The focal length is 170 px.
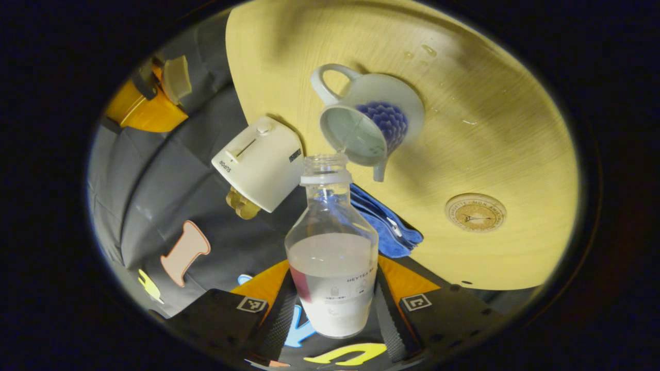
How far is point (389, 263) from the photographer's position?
0.375 feet

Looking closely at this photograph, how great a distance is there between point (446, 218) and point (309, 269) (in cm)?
24.2

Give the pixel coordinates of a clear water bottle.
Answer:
(332,257)

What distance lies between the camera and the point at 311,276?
0.087m

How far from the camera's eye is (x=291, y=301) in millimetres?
90

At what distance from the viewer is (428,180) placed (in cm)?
18.9

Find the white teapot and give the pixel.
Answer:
[392, 111]

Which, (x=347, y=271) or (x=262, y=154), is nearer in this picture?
(x=347, y=271)

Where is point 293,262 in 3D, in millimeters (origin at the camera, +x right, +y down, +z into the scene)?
(-23, 53, 95)

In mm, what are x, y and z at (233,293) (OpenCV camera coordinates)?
(-56, 69, 66)

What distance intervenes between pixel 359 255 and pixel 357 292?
0.033m

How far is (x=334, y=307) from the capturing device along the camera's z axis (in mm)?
86

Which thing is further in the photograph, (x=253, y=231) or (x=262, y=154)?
(x=253, y=231)

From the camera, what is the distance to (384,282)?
0.090 m

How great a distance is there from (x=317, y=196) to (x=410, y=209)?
9.33 inches

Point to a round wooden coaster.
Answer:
(475, 212)

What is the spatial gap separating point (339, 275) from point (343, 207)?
0.155ft

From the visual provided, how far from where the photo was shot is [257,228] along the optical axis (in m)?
0.432

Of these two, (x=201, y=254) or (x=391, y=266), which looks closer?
(x=391, y=266)

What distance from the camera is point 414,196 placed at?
236mm
